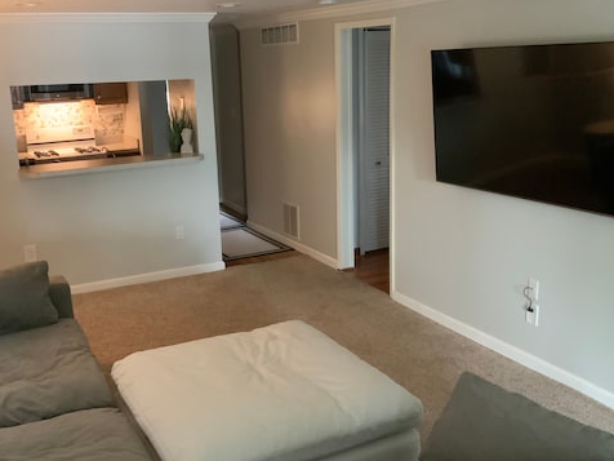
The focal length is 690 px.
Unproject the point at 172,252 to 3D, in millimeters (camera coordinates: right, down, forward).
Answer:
(-1126, 183, 5686)

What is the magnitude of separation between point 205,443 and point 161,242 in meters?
3.40

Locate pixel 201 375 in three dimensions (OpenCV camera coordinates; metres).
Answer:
(-0.44, 0.60, 2.87)

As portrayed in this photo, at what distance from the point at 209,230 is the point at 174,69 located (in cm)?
137

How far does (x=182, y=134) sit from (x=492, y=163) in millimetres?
2701

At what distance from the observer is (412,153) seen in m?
4.70

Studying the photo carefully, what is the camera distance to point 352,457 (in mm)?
2605

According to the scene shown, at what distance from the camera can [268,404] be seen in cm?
261

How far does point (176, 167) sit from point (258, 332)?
257 cm

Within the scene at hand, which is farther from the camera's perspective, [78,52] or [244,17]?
[244,17]

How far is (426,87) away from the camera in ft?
14.6

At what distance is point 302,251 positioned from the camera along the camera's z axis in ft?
20.9

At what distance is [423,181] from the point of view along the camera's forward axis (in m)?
4.64

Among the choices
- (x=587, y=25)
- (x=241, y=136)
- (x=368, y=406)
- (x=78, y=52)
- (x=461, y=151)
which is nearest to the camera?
(x=368, y=406)

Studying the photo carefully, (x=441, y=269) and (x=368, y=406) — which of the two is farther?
(x=441, y=269)

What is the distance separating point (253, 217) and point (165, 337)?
3026mm

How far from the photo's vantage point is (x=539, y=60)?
11.5 ft

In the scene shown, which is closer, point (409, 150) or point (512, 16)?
point (512, 16)

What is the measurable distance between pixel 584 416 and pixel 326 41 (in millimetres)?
3386

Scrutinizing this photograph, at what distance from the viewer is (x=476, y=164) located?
13.2 feet

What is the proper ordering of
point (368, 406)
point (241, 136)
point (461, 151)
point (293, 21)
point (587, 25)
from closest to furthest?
point (368, 406), point (587, 25), point (461, 151), point (293, 21), point (241, 136)

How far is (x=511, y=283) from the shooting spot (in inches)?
161

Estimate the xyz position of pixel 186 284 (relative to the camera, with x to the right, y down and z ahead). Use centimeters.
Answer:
(-98, 44, 552)
